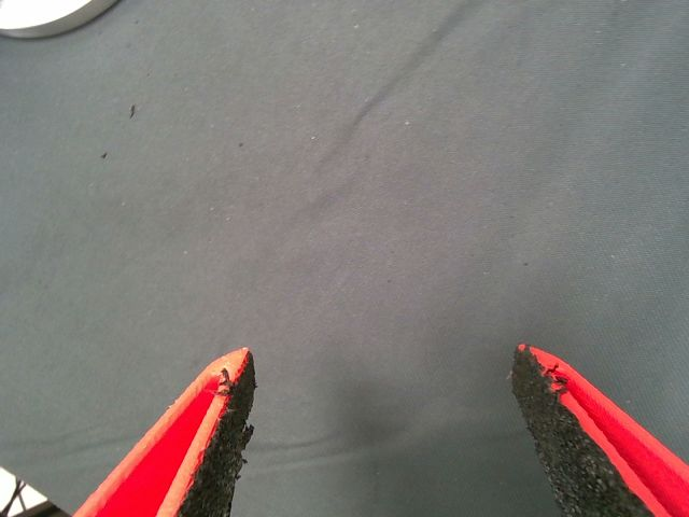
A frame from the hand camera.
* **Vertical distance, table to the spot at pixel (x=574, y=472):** 83 millimetres.
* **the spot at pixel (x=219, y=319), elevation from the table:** 0 millimetres.
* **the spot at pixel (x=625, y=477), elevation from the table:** 94 millimetres.
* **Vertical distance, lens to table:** 162 millimetres.
